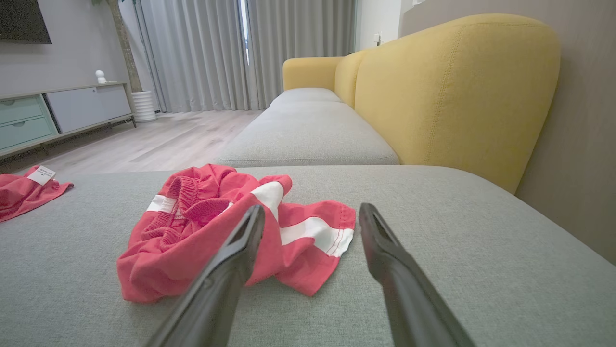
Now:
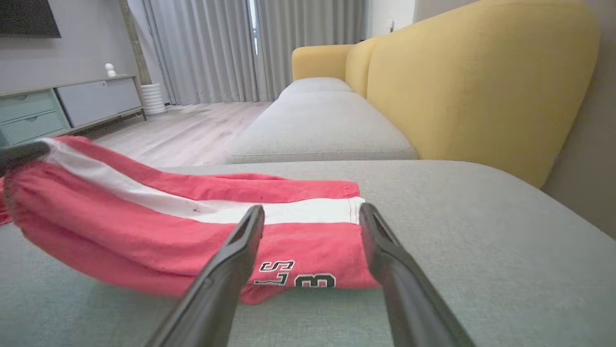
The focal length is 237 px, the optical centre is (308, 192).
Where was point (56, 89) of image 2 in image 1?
[45, 95]
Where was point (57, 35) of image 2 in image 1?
[48, 41]
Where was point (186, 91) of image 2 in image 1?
[177, 99]
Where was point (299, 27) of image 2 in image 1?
[289, 39]
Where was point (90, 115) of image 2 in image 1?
[78, 121]
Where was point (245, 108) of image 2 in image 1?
[236, 116]
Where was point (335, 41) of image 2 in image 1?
[325, 53]
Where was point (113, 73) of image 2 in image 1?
[104, 80]
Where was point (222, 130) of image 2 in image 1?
[213, 138]
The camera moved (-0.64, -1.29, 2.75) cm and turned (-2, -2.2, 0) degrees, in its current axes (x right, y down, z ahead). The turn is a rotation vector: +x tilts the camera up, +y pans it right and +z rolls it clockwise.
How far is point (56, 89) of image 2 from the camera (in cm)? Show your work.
Same point in image 1: (45, 95)
Lens distortion: too large to triangulate
Depth ≈ 172.8 cm
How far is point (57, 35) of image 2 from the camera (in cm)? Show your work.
Same point in image 1: (48, 41)
Lens distortion: too large to triangulate
Depth ≈ 194.9 cm
